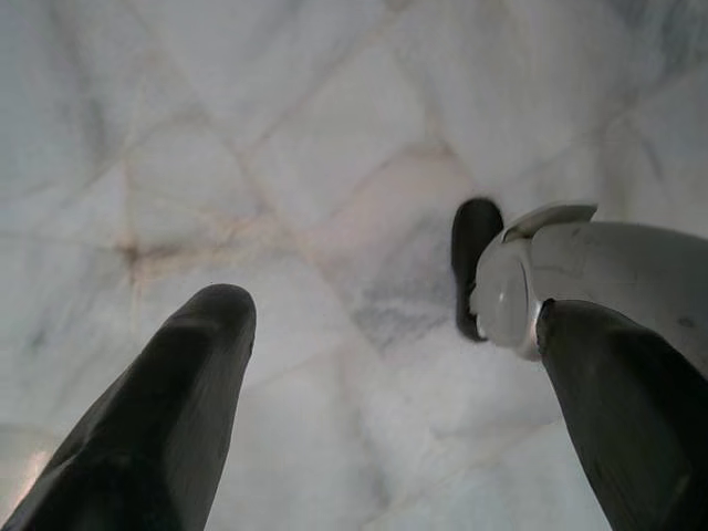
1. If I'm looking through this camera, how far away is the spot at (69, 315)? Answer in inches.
26.8
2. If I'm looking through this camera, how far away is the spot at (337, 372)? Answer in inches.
25.8
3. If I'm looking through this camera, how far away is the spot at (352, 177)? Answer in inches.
24.4
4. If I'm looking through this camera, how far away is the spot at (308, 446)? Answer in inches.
26.5
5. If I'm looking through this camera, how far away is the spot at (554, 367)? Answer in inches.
3.8
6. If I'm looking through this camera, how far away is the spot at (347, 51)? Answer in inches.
23.7
